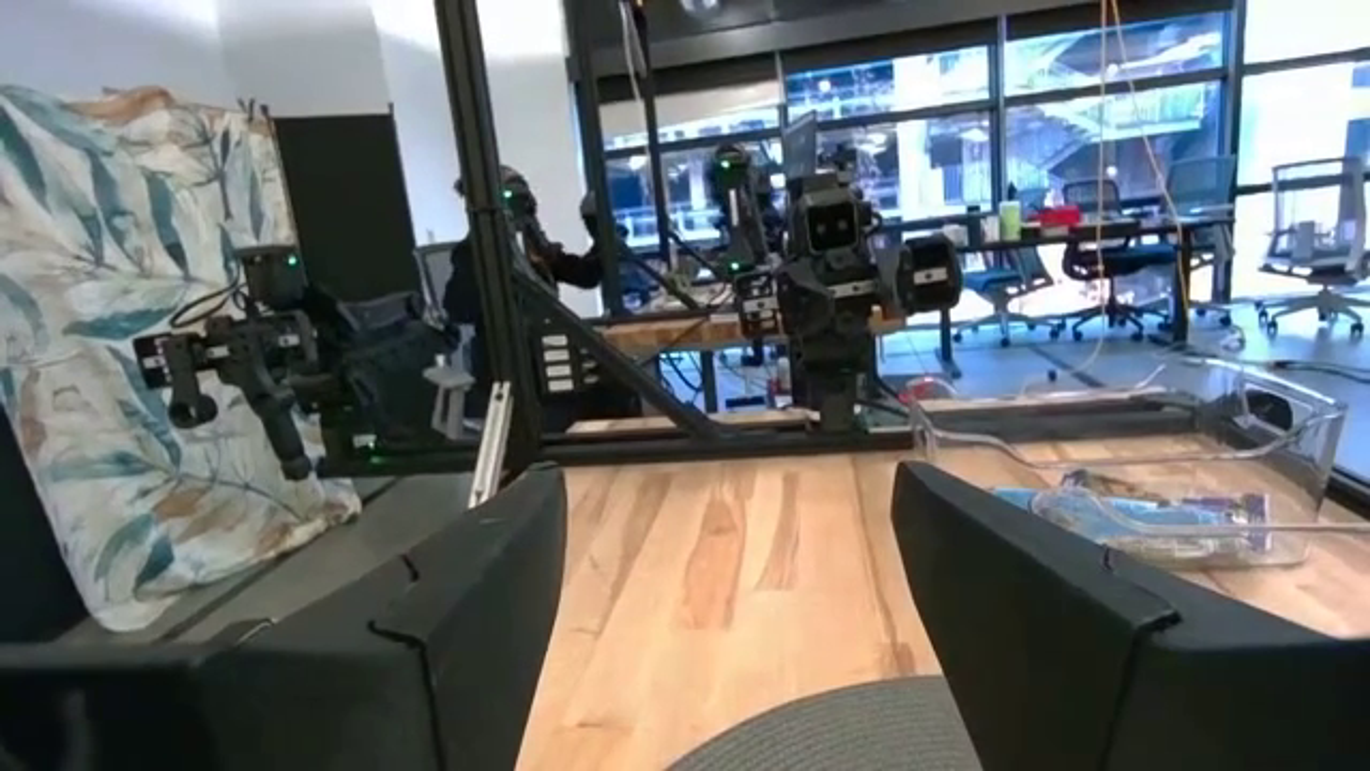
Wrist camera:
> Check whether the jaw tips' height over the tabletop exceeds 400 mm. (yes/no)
no
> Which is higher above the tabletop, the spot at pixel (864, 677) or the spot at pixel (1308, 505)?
spot at pixel (1308, 505)
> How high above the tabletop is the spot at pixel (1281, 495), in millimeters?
28
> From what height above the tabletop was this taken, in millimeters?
273
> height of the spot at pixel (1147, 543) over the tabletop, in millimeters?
17
